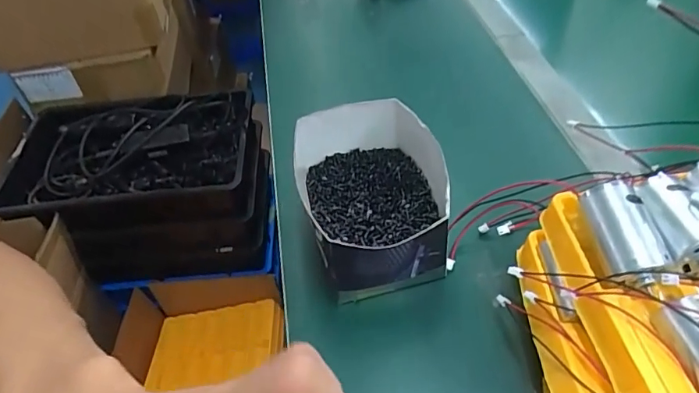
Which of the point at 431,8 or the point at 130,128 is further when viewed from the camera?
the point at 130,128

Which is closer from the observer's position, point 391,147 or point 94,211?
point 391,147

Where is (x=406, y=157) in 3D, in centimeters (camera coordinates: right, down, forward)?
(5.2, -3.5, 43.8)

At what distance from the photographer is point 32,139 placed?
0.865m

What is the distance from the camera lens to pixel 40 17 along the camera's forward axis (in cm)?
78.8

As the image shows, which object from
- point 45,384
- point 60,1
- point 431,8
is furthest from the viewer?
point 60,1

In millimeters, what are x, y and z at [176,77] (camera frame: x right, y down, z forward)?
(-442, -304, 1232)

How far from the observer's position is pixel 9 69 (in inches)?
33.02

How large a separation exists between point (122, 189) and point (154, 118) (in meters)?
0.132

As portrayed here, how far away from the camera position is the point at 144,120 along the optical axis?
828 mm

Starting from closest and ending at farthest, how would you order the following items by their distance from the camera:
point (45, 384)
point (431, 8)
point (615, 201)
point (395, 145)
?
point (45, 384) → point (615, 201) → point (395, 145) → point (431, 8)

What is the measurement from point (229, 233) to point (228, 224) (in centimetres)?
2.8

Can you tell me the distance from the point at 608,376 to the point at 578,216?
0.353 feet

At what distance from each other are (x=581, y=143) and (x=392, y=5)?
36.9cm

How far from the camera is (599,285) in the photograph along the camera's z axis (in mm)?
276

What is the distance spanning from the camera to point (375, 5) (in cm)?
72.4

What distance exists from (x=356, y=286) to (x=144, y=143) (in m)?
0.606

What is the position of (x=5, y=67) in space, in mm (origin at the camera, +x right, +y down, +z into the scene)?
(-595, -223, 834)

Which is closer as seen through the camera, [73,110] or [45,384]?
[45,384]

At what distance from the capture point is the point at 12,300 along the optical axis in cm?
23.9

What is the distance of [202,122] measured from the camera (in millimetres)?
885

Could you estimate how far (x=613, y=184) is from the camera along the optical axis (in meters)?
0.292

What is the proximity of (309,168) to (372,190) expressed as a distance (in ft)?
0.222
